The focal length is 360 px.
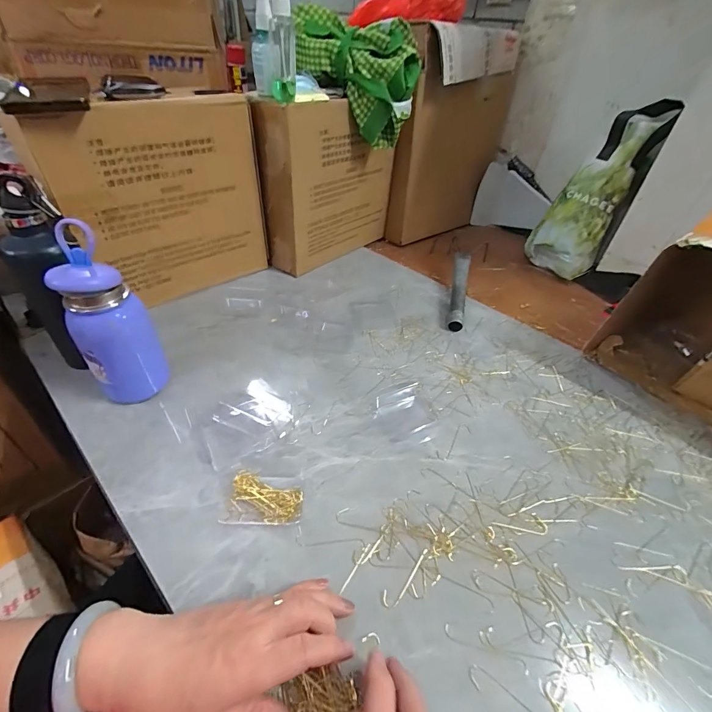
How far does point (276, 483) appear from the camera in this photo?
0.375m

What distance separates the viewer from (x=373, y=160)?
2.320 feet

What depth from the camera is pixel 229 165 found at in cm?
57.0

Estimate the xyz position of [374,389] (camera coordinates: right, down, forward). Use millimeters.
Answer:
(24, 44, 487)

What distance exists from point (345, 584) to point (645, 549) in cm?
29.1

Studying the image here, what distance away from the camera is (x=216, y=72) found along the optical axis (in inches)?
26.65

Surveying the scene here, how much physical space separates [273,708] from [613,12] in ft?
3.713

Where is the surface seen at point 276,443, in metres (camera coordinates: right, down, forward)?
(-0.090, 0.099, 0.411)

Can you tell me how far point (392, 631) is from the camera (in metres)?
0.287

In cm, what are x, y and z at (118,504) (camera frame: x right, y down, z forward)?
(-22.9, 14.3, 35.1)

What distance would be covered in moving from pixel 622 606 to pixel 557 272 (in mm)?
645

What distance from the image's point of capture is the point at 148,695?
0.221 metres

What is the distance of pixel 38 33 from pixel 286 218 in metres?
0.479

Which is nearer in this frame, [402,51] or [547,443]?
[547,443]

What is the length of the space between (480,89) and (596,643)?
944 millimetres

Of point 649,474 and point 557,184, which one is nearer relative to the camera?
point 649,474

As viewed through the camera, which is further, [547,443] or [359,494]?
[547,443]

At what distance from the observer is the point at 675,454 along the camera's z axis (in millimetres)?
444

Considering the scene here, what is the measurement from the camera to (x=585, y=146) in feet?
2.662

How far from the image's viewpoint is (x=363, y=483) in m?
0.384

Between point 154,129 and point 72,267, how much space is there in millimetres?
249

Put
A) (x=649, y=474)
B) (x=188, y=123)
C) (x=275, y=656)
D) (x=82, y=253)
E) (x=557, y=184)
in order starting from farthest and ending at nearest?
(x=557, y=184)
(x=188, y=123)
(x=649, y=474)
(x=82, y=253)
(x=275, y=656)

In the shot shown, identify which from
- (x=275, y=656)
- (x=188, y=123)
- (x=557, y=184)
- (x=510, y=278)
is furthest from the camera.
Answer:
(x=557, y=184)
